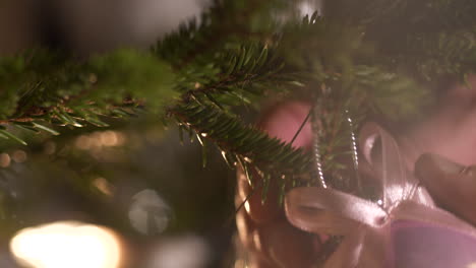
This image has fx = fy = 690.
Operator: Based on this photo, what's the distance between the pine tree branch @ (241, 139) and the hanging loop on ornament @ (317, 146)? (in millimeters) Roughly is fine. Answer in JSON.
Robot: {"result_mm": 33}
